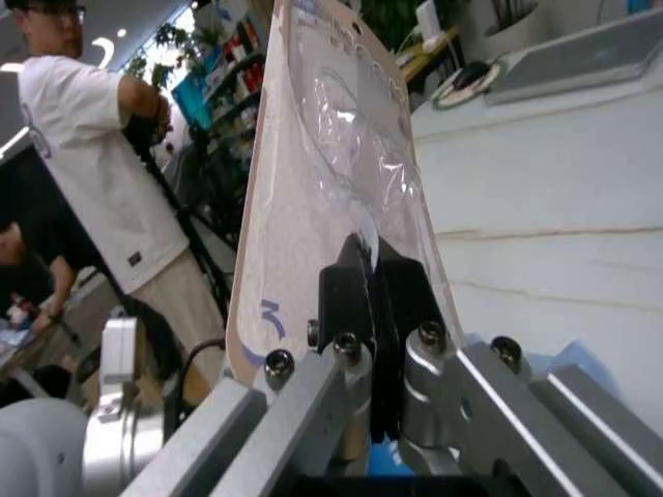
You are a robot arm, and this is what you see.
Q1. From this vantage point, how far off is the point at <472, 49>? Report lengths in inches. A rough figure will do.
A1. 113in from the camera.

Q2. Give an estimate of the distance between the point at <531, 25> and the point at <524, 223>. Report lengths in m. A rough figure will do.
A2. Somewhere around 2.24m.

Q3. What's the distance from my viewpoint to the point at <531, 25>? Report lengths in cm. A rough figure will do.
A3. 216cm.

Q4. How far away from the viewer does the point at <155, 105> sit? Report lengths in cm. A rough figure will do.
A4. Roughly 115cm.

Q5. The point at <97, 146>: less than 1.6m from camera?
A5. yes

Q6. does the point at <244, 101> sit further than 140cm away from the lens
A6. yes

